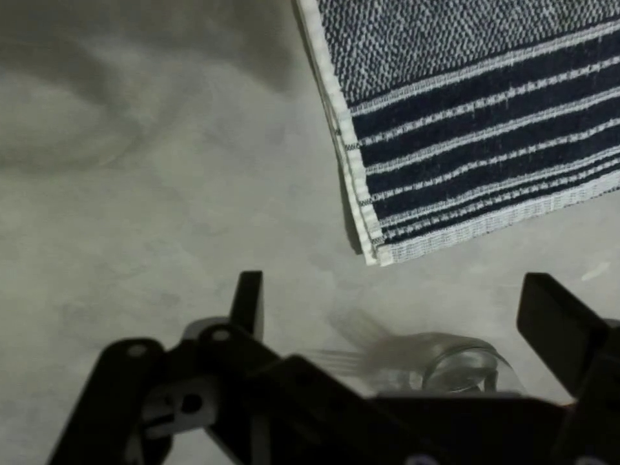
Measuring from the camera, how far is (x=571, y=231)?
351mm

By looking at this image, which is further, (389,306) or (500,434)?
(389,306)

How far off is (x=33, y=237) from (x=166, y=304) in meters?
0.10

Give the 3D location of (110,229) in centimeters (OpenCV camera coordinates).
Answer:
(-12.6, -0.2, 29.9)

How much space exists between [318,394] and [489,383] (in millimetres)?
357

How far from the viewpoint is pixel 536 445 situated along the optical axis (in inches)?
3.27

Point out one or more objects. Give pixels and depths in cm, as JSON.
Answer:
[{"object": "towel", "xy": [513, 97], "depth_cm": 27.6}]

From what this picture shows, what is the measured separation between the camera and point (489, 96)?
0.27 m

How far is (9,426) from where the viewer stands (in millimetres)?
384

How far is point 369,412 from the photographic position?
0.267 ft

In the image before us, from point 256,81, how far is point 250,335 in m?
0.18

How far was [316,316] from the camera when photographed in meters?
0.36

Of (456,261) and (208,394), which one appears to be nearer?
(208,394)

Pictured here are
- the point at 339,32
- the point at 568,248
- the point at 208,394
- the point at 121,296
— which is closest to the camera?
the point at 208,394

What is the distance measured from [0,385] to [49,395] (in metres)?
0.04

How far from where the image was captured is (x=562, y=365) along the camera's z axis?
5.32 inches

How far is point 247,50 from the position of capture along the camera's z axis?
249mm

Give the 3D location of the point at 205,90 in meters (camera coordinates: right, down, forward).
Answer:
(-0.057, -0.077, 0.258)
